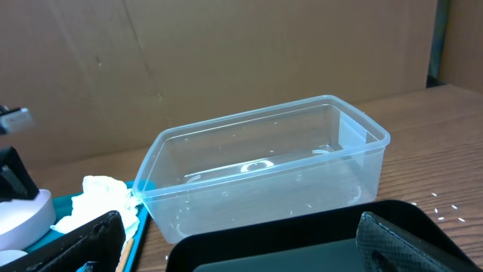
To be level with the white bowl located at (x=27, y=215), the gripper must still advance 21.0 cm.
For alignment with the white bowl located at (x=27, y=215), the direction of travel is left.
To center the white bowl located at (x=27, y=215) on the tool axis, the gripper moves 32.3 cm to the left and 19.3 cm down.
